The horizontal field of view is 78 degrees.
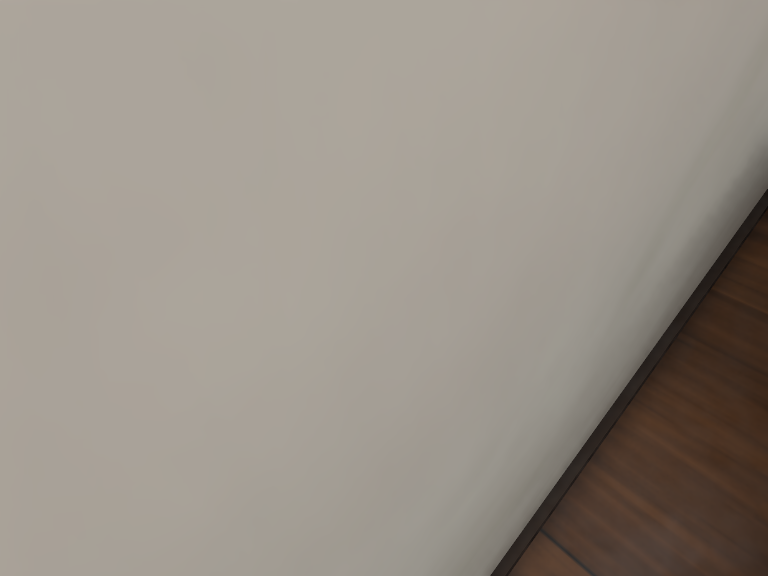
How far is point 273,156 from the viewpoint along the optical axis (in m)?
0.080

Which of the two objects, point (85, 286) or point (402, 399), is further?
point (402, 399)

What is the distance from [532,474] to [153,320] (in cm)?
57.0

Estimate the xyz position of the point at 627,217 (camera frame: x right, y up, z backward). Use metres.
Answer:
(0.142, 0.041, -0.274)

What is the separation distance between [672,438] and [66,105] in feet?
3.695

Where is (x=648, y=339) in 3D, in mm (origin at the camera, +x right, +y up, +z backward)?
(438, -85, -780)

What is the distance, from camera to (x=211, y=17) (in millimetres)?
62

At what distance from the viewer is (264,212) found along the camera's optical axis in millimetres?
84

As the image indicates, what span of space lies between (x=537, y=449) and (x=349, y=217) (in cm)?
45.6

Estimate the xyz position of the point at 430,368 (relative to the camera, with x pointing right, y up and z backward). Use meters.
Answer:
(0.017, -0.030, -0.175)

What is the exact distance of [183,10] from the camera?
0.060 meters

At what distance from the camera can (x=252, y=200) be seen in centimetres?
8.1

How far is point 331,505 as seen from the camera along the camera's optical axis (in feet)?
0.565

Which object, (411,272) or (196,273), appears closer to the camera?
(196,273)

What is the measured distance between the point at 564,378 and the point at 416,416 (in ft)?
0.803

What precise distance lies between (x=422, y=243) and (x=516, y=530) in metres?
0.805

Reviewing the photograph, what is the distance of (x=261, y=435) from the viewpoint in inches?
4.65

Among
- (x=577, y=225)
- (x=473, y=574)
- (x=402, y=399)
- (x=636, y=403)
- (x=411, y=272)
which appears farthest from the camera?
(x=636, y=403)

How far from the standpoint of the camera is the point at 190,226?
0.247 ft

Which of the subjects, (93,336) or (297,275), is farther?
(297,275)

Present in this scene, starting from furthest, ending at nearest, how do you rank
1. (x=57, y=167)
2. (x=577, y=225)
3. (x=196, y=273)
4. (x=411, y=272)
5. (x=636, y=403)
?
1. (x=636, y=403)
2. (x=577, y=225)
3. (x=411, y=272)
4. (x=196, y=273)
5. (x=57, y=167)

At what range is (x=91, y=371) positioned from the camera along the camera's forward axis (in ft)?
0.247

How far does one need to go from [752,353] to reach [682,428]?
219mm
